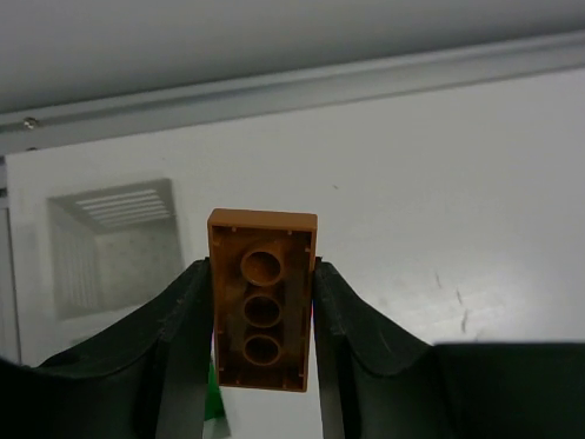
What's the camera depth reading for point (x=276, y=45) in mm? Number only. 405
Range to point (x=449, y=21) in mm? Number only. 432
Depth estimate for point (x=452, y=217), please. I need it in mm. Number only. 411
Point (x=443, y=356): more than 53 mm from the lens or not? Return a boolean. False
How far from the camera would you say point (x=252, y=397) is in mm? Number only. 354
Measure the straight-line distance from point (x=357, y=168) to point (x=346, y=270). I need it in mm. Number only. 91
What's the distance between point (x=443, y=356) and point (x=276, y=45) in mm? Number only. 401
